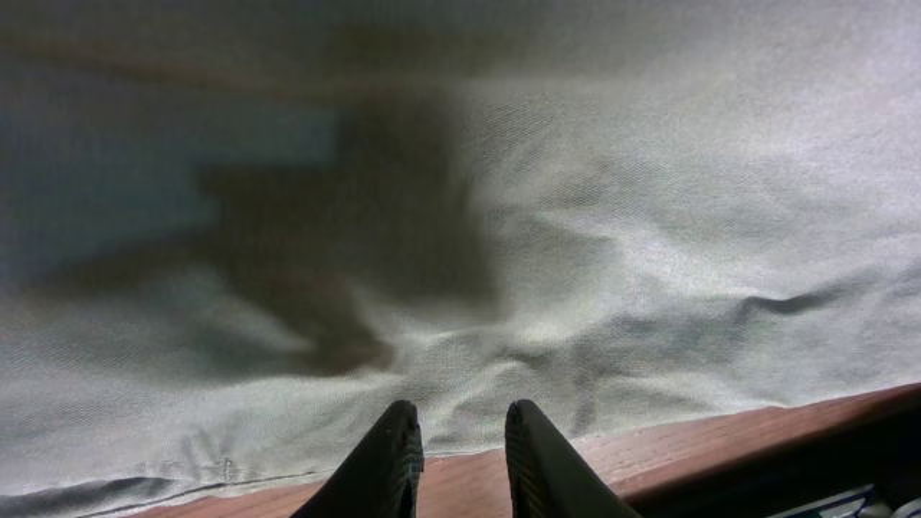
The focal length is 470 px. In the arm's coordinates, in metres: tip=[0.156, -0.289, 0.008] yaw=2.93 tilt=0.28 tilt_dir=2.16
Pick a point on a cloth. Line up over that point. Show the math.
Cloth: pixel (455, 206)
Where the gripper would land: (447, 363)
Gap right in the image ≈ 0.002 m
Gap up in the image ≈ 0.041 m
Image right, in the arm's axes = (cos(yaw), sin(yaw)) = (cos(2.93), sin(2.93)) = (-0.978, 0.210)
Image up, in the arm's axes = (-sin(yaw), cos(yaw)) = (-0.210, -0.978)
Move = gap right * image right + gap up * image up = 0.002 * (-0.978, 0.210) + 0.041 * (-0.210, -0.978) = (-0.011, -0.040) m
New position = tip + move = (0.156, -0.289) + (-0.011, -0.040) = (0.145, -0.329) m
Length of the move = sqrt((-0.011)^2 + (-0.040)^2) = 0.041 m
Lined up to begin with (within 0.02 m)? 0.041 >= 0.02, so no
